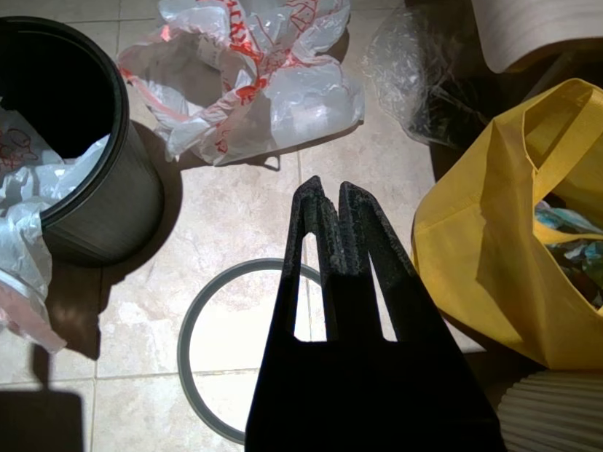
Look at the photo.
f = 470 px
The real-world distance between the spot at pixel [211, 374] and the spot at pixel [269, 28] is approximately 48.8 centimetres.
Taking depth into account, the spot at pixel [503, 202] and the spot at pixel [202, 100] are 49.3 centimetres apart.
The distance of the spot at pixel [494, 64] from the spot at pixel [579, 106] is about 8.1 centimetres.
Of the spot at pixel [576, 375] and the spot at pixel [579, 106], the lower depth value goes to the spot at pixel [579, 106].
